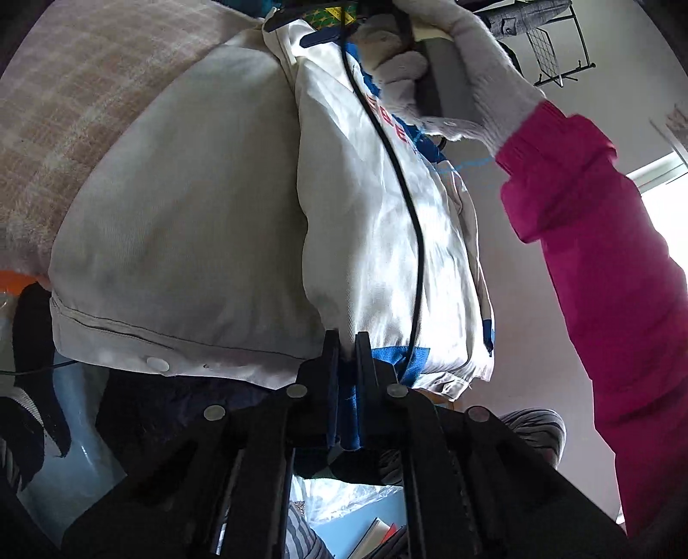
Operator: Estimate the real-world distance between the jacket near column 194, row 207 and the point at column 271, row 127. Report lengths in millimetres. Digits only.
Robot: 97
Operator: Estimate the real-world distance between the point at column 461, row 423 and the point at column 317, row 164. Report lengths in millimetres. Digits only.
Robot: 174
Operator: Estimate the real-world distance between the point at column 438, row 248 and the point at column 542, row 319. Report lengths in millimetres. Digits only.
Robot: 1036
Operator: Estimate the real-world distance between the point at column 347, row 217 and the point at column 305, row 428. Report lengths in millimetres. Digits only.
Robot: 126
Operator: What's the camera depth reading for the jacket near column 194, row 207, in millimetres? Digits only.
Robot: 125
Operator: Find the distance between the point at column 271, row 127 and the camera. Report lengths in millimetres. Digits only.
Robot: 178
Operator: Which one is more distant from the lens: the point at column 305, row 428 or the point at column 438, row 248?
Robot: point at column 438, row 248
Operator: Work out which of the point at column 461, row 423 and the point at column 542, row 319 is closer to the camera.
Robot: point at column 461, row 423
